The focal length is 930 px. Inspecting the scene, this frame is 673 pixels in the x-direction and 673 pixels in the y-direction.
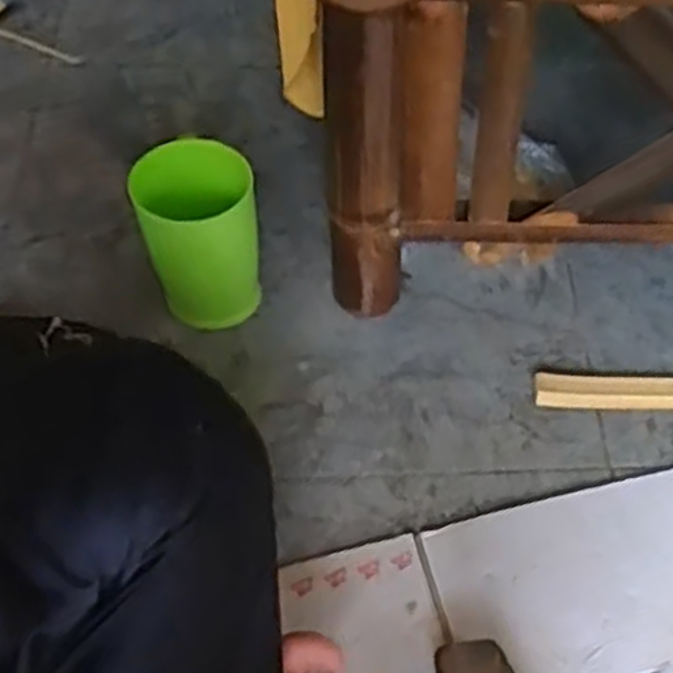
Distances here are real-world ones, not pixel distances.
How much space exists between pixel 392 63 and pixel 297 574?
13.83 inches

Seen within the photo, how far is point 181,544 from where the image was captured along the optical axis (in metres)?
0.443

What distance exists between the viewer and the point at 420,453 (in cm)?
71.7

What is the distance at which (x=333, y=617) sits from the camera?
0.633 m

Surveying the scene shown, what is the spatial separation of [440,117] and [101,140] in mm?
430

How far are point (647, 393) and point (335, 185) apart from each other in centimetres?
29.7

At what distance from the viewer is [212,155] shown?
2.416 feet

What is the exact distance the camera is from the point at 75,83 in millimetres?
1010

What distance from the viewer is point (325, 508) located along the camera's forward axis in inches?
27.00

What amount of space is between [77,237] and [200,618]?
502 mm

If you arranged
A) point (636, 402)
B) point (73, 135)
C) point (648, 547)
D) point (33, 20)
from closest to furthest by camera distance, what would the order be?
point (648, 547) → point (636, 402) → point (73, 135) → point (33, 20)

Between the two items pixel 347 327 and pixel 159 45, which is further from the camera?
pixel 159 45

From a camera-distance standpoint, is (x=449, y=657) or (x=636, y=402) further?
(x=636, y=402)

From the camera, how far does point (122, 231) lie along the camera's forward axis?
2.816 feet

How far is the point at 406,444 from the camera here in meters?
0.723

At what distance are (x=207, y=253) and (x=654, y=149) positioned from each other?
1.124 feet

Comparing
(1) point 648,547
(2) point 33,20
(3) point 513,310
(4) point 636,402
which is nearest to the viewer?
(1) point 648,547

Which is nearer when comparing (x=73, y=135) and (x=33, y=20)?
(x=73, y=135)

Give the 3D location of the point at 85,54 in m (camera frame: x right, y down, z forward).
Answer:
(-0.253, -0.285, 1.022)

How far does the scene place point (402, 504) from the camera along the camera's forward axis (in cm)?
68.8

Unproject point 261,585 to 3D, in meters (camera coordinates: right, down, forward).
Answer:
(-0.038, 0.127, 0.467)

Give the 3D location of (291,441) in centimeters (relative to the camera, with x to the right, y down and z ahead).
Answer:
(-3.4, 8.3, 72.6)

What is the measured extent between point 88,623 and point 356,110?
0.383 metres
